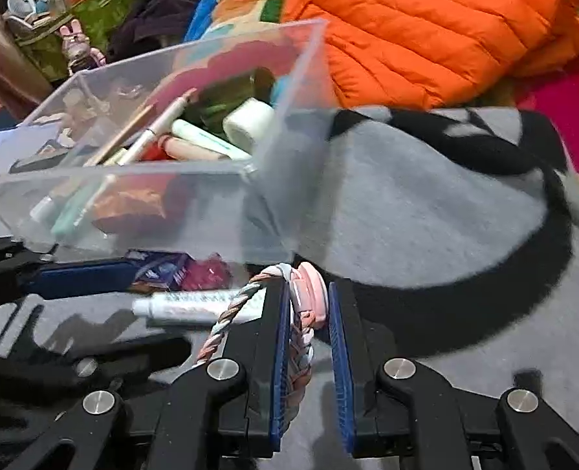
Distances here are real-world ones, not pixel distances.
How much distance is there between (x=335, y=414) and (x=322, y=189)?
13.5 cm

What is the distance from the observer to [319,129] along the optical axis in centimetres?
24.4

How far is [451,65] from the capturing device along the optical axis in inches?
15.01

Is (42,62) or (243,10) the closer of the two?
(243,10)

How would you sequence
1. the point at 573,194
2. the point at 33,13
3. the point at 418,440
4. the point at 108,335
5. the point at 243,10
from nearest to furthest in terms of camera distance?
the point at 418,440 → the point at 573,194 → the point at 108,335 → the point at 243,10 → the point at 33,13

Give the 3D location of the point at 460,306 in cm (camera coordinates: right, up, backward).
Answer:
(7.7, -3.4, -16.7)

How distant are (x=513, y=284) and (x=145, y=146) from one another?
0.263 meters

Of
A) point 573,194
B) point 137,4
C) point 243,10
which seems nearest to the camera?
point 573,194

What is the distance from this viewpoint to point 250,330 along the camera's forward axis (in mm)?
96

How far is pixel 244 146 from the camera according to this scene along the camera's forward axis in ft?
0.830

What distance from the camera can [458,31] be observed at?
1.230 ft

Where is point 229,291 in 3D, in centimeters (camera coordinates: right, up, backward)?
(-2.9, -2.8, -19.3)

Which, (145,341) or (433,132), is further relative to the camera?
(433,132)

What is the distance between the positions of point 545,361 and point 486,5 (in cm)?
40.2

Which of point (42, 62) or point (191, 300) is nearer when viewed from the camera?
point (191, 300)

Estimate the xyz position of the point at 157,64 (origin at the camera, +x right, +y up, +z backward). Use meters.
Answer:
(-0.113, 0.141, -0.303)

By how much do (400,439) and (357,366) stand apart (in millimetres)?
19

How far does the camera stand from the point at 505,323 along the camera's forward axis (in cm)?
15.4

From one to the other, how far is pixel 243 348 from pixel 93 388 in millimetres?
72

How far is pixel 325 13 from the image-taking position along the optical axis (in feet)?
1.676

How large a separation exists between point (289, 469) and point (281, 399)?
8.8 cm

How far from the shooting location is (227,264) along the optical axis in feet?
0.715

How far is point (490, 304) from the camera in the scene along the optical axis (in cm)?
16.2
